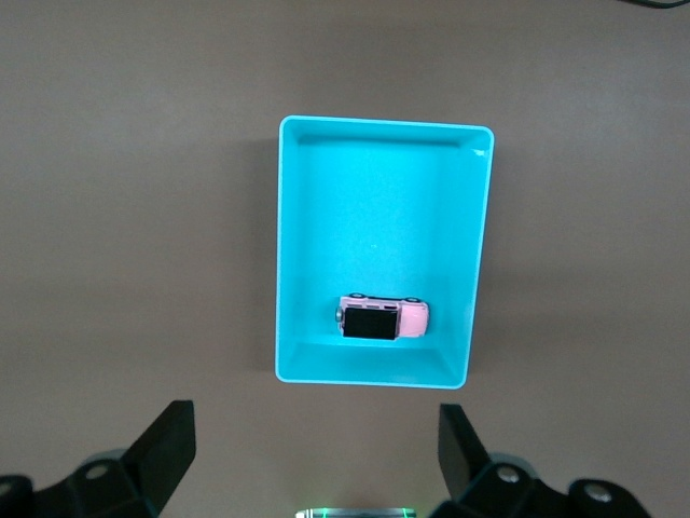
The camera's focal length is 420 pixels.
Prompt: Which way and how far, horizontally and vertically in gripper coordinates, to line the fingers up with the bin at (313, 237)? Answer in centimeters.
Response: 3.3 cm left, 4.2 cm up

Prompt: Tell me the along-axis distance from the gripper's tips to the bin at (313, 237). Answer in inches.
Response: 16.9 in

